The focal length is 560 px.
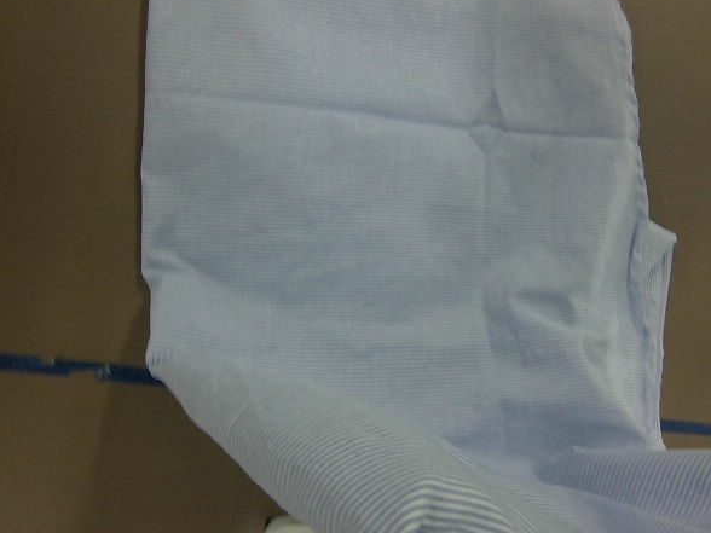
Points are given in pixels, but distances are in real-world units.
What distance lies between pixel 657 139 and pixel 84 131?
39.9cm

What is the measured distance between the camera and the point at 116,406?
1.078 ft

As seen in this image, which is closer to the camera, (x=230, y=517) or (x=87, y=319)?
(x=87, y=319)

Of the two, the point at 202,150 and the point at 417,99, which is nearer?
the point at 202,150

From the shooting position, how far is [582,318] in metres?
0.39

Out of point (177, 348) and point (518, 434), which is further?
point (518, 434)

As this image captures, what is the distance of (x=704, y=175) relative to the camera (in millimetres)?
437

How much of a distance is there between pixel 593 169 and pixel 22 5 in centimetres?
37.0

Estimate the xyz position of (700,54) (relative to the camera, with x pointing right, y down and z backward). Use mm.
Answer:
(269, -165, -431)

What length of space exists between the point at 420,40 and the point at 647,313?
256mm

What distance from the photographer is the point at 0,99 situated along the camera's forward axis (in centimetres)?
31.1

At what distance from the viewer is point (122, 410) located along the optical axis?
32.9 cm

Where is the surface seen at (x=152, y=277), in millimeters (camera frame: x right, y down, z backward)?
(-116, 6, -326)

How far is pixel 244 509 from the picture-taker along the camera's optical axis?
0.35m

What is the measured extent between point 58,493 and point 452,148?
0.32m

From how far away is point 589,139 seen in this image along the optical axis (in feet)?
1.30

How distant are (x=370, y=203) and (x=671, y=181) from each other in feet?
0.82

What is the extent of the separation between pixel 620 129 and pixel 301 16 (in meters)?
0.24

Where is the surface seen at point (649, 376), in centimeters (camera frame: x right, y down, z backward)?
(21.7, 8.1, -41.1)

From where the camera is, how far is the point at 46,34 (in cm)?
31.5

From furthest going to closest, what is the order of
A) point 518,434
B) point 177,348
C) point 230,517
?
point 518,434 > point 230,517 > point 177,348

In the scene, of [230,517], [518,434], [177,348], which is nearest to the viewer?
[177,348]

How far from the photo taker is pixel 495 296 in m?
0.37
